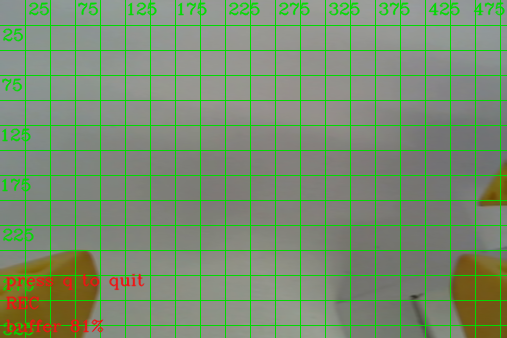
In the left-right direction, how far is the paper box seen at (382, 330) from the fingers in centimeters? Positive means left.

-7.6

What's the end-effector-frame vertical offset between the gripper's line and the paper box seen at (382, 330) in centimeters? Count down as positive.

+17.0

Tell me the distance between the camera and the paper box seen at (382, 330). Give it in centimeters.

26.1

